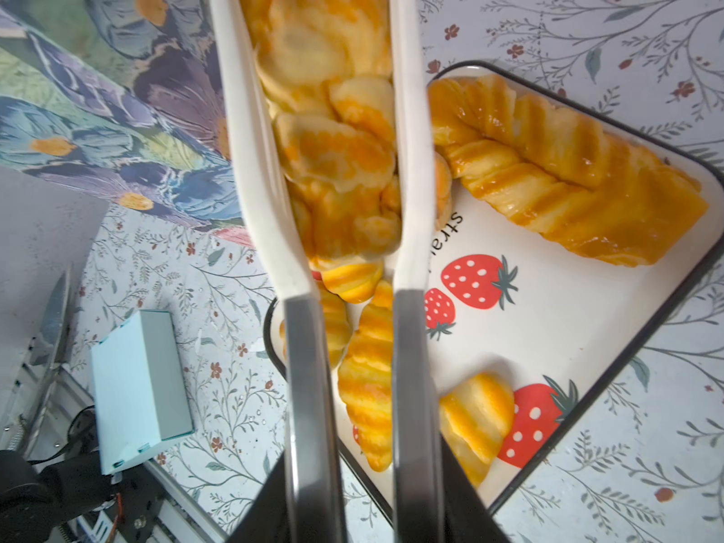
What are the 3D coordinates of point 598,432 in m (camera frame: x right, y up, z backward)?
(0.177, -0.113, -0.226)

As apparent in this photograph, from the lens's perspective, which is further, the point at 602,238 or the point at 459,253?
the point at 459,253

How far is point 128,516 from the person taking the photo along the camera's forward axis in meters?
0.383

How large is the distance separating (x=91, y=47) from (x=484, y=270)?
0.286 metres

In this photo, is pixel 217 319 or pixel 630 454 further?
pixel 217 319

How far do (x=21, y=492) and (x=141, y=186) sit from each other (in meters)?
0.320

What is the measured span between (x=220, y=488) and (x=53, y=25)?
0.397 meters

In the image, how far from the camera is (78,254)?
0.567 m

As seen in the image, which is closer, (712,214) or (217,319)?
(712,214)

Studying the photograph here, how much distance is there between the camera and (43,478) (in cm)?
33.5

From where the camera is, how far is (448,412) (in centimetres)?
23.9

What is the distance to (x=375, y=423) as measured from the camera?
0.816ft

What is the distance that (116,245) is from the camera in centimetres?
50.2

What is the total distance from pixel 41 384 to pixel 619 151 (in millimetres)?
786

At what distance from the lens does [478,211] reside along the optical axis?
281 millimetres

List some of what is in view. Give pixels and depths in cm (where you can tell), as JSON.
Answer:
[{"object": "long braided loaf", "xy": [571, 173], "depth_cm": 22.8}, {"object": "golden roll", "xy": [336, 141]}]

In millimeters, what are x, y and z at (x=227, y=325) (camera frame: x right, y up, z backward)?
(-168, -62, -384)

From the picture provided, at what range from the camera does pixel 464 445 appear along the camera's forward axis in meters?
0.227
